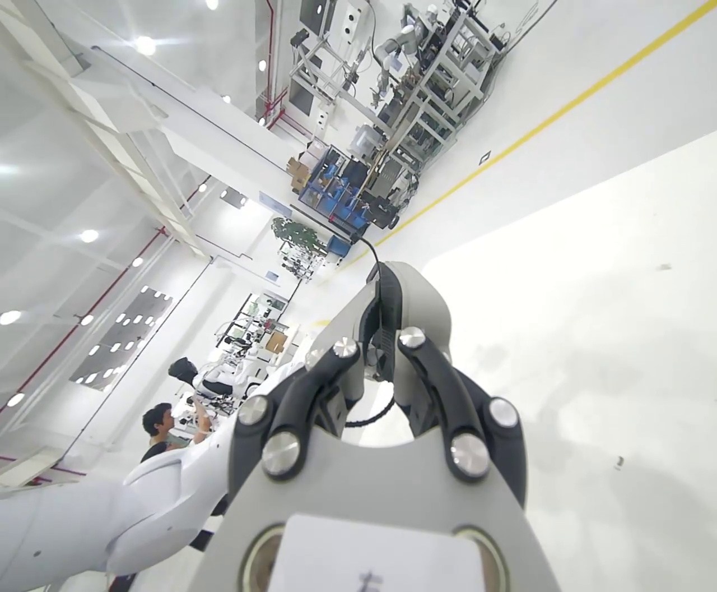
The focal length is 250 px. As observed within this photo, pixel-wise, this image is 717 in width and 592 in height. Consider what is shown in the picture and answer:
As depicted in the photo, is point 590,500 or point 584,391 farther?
point 584,391

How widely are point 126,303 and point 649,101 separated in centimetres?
776.1

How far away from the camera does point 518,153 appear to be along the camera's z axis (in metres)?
1.957

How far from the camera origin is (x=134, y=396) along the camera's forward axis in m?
5.110

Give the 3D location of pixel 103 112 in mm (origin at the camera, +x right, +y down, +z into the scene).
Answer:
(-3529, -2101, 3176)

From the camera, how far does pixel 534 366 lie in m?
0.334

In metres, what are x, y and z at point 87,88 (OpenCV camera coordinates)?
(-3.547, -2.287, 2.996)

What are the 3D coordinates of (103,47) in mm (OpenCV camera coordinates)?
(-3588, -2968, 3192)

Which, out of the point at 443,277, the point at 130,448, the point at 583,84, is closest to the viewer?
the point at 443,277

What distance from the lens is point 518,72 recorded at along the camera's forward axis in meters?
2.712

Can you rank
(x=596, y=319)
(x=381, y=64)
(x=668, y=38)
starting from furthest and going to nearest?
1. (x=381, y=64)
2. (x=668, y=38)
3. (x=596, y=319)

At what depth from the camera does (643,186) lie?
1.106 feet

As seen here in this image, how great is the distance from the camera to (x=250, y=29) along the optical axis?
189.09 inches

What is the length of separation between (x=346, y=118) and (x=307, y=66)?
1.396 meters

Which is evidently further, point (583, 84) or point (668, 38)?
point (583, 84)

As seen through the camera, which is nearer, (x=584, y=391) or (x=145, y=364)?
(x=584, y=391)

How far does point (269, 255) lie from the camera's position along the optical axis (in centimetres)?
635.1

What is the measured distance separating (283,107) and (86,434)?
26.476 feet

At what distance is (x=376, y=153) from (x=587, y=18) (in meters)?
2.732

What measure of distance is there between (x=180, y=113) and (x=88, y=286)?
3.554 m

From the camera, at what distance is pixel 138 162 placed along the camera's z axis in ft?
13.372

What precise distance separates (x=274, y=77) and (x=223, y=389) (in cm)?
660.3

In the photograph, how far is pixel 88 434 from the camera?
189.17 inches
